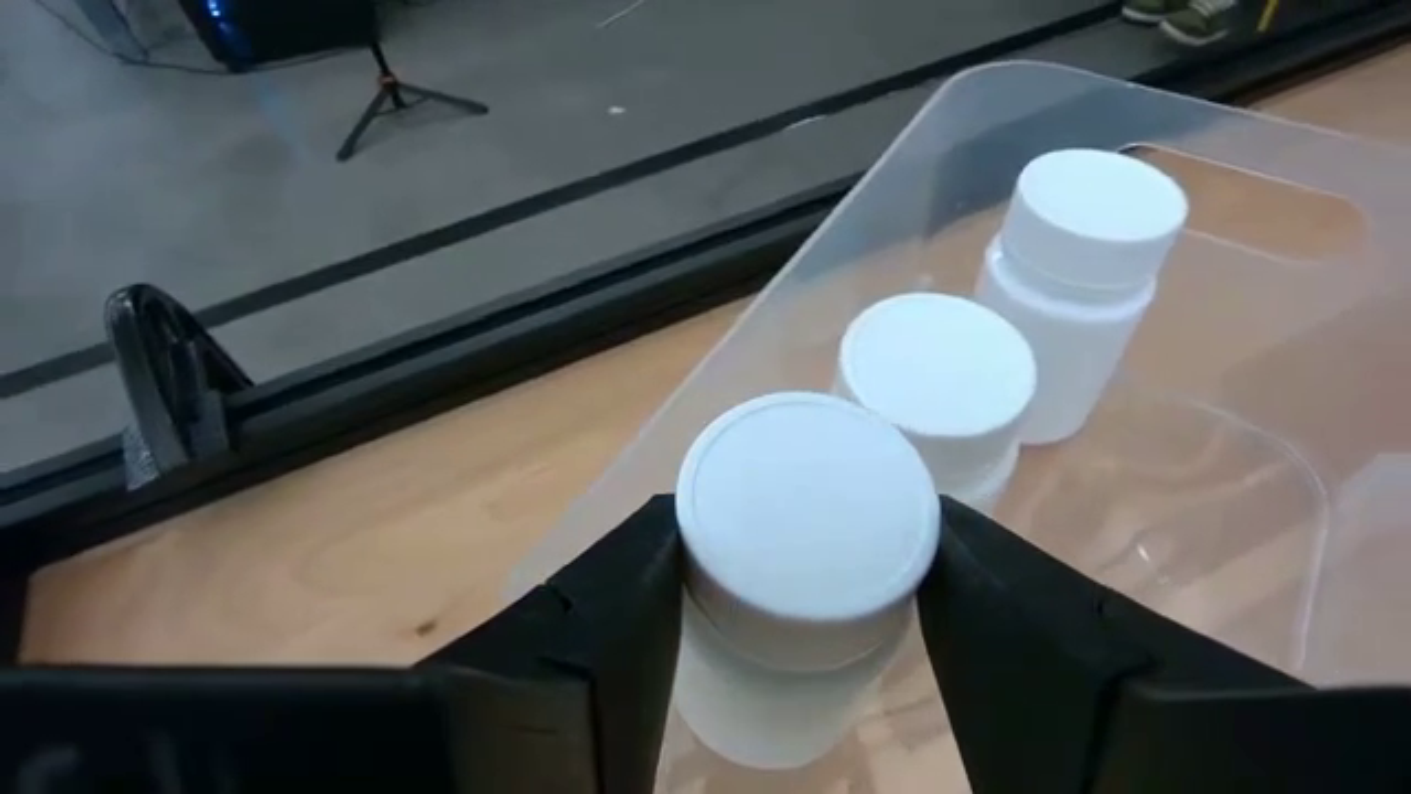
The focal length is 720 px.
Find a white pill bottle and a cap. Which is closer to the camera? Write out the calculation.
White pill bottle: pixel (1094, 219), depth ≈ 15.0 cm
Cap: pixel (805, 495), depth ≈ 9.3 cm
Depths: 9.3 < 15.0
Answer: cap
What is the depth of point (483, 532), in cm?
19.5
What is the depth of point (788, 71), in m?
1.839
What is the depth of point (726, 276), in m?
0.234
